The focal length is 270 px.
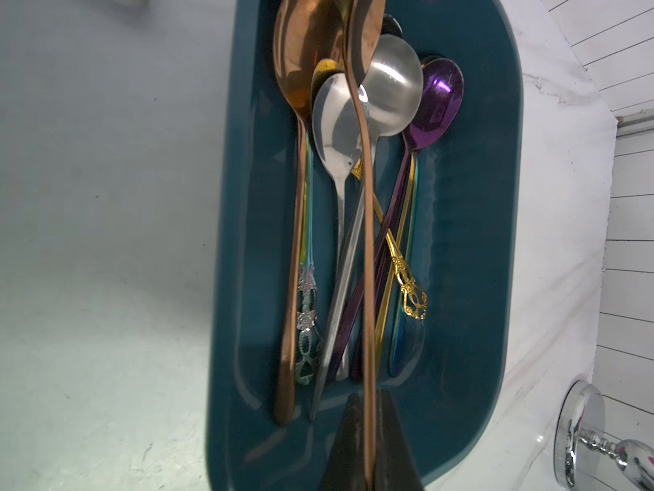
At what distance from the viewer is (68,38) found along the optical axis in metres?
0.12

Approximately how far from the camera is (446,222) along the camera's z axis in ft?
0.62

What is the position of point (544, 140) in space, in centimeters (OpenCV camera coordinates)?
(26.6, -12.1, 30.3)

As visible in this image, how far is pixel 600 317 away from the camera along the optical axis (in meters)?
0.46

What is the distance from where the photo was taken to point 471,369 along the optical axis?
0.16 m

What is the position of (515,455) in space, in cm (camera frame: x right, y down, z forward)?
(22.5, 23.5, 30.0)

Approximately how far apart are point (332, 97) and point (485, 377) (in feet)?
0.56

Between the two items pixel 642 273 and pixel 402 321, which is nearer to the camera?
pixel 402 321

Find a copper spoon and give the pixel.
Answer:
(368, 255)

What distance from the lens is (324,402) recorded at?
0.17 metres

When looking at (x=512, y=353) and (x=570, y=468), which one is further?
(x=570, y=468)

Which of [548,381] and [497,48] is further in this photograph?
[548,381]

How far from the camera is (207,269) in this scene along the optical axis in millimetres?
141

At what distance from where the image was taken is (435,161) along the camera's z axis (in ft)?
0.65

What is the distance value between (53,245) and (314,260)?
0.10m

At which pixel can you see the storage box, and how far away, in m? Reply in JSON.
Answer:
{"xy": [481, 237], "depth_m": 0.169}

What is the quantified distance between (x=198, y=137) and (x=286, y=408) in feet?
0.44

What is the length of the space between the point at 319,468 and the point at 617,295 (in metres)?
0.65

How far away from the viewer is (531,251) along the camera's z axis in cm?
29.9
